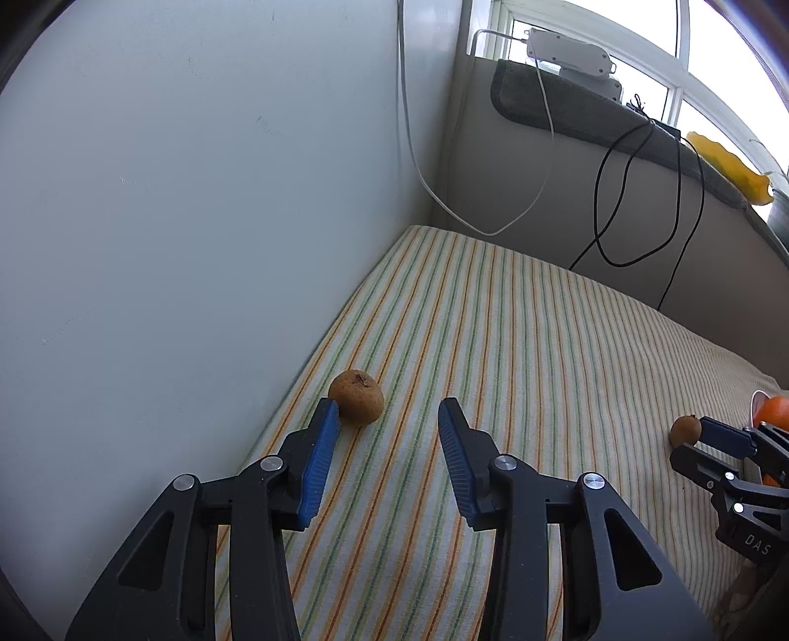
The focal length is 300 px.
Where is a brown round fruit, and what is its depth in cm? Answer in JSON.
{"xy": [356, 397], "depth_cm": 12.9}
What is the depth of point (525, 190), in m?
0.33
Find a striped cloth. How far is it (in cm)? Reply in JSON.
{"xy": [518, 345], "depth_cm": 18.2}
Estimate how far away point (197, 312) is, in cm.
7.3
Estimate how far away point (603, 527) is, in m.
0.04
